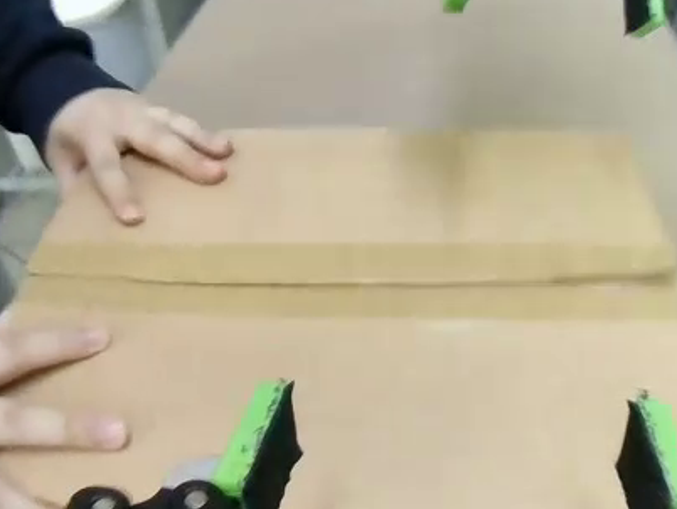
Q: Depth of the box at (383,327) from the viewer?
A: The box at (383,327) sits about 0.272 m away.
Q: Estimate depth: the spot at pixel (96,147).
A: Roughly 0.356 m.
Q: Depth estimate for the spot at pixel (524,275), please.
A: It's roughly 0.281 m from the lens.
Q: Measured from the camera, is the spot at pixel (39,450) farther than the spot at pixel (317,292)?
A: no
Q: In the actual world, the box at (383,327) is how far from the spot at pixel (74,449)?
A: That's roughly 0.149 m.
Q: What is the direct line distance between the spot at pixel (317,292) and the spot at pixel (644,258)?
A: About 0.162 m.
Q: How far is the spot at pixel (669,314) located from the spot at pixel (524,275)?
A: Roughly 0.072 m in a straight line.
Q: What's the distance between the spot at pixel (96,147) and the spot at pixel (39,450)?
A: Looks like 0.190 m.
